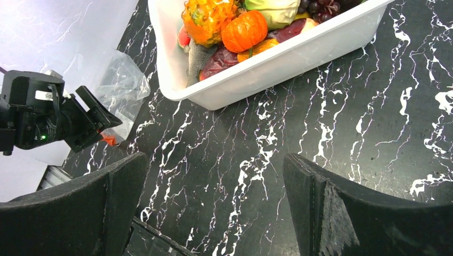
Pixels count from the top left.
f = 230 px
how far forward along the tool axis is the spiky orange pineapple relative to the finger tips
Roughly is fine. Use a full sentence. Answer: The forward offset of the spiky orange pineapple from the gripper's fingertips along the gripper's pointing direction is 33 cm.
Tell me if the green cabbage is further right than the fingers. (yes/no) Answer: Yes.
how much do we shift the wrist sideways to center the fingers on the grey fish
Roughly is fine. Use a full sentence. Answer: For the fingers to line up with the grey fish, the hand should shift 4 cm to the left.
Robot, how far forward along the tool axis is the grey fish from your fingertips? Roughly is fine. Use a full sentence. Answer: Depth-wise, along the approach, the grey fish lies in front of the fingers by 35 cm.
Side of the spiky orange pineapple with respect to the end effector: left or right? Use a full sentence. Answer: The side of the gripper that the spiky orange pineapple is on is the left.
